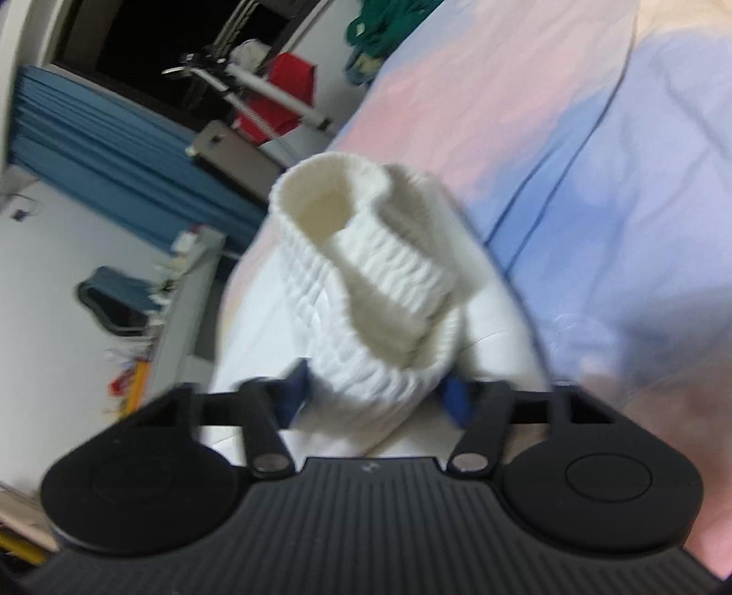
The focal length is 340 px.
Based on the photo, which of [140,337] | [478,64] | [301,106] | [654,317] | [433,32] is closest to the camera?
[654,317]

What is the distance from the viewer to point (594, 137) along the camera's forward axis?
0.16 meters

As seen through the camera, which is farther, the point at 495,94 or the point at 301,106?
the point at 301,106

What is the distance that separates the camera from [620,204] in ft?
0.45

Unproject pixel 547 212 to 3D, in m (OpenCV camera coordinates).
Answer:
(0.102, -0.044, 0.176)

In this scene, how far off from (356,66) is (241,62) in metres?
1.12

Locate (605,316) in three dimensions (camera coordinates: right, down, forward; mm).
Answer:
(106, 13, 129)

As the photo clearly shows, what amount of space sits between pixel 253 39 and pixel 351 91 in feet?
3.06

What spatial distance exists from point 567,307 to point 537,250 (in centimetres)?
4.0

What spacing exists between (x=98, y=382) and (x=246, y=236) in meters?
1.27

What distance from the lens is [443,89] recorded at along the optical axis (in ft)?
1.12

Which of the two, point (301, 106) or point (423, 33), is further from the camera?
point (301, 106)

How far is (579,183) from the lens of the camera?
16.2 cm

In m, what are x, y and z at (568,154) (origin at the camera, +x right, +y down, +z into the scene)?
(0.121, -0.082, 0.173)

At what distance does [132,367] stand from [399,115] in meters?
1.53

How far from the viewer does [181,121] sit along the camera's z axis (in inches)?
64.28

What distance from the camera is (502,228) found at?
20.1cm

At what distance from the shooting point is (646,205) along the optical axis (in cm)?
12.4

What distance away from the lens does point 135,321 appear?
1.58 m

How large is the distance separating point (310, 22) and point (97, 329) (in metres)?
1.92

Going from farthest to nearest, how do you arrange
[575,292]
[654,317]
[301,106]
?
[301,106]
[575,292]
[654,317]

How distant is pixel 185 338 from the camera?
4.548ft

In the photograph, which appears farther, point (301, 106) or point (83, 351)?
point (83, 351)
